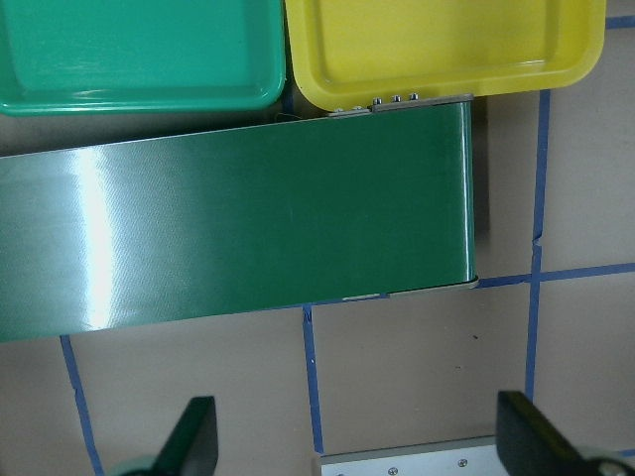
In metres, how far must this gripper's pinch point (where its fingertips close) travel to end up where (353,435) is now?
0.39

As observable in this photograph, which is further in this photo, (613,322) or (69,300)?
(613,322)

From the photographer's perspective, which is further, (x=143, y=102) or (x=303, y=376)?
(x=303, y=376)

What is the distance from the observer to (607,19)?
0.41m

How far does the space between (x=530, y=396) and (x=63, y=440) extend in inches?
20.33

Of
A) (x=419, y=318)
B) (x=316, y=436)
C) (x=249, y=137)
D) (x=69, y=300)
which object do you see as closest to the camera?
(x=249, y=137)

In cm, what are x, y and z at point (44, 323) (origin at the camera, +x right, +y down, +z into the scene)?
(-23.3, 7.4, 38.1)

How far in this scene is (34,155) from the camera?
0.35m

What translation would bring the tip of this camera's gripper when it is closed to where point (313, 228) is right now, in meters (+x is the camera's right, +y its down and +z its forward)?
(-0.019, -0.065, 0.215)

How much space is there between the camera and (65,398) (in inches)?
18.87

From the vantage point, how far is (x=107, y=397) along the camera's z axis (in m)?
0.48

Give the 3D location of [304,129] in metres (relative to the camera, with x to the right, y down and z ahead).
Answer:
(-0.015, -0.082, 0.355)

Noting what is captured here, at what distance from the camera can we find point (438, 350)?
1.608ft

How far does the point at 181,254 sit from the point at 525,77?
12.81 inches

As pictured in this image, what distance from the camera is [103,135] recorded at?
41.2 cm

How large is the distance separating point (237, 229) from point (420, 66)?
0.22 meters

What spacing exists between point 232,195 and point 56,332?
190mm

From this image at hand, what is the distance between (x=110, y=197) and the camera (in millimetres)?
360

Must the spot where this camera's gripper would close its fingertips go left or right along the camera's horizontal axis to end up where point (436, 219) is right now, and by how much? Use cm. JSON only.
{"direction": "right", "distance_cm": 8.2}

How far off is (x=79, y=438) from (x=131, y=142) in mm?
345

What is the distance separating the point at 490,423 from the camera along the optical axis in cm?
52.1

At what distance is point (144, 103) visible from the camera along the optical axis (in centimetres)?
38.3

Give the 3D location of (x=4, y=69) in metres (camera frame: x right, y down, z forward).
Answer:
(-0.268, -0.139, 0.382)

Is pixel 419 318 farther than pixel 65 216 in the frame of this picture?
Yes

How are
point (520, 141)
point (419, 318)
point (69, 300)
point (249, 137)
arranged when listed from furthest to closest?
point (419, 318) → point (520, 141) → point (69, 300) → point (249, 137)

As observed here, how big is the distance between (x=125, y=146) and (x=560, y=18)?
38.1 cm

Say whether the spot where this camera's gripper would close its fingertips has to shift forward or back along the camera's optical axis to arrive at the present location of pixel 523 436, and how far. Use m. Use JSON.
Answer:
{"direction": "back", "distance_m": 0.034}
